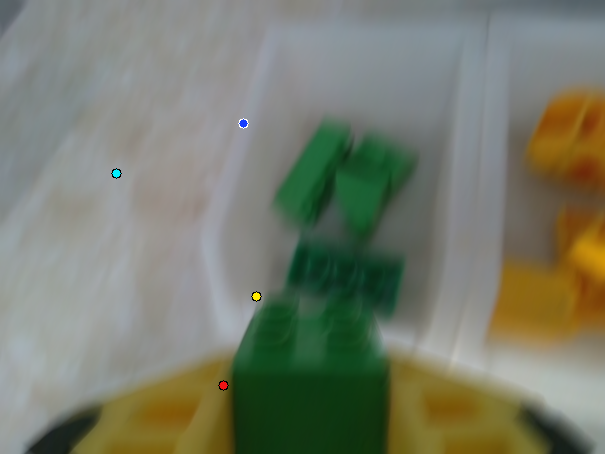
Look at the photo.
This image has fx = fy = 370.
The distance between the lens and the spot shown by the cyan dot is 30.5 centimetres.
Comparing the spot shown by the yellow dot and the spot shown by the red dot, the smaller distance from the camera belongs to the spot shown by the red dot.
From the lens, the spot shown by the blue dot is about 20.5 centimetres away.
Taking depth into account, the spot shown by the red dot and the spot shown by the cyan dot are 28.1 centimetres apart.
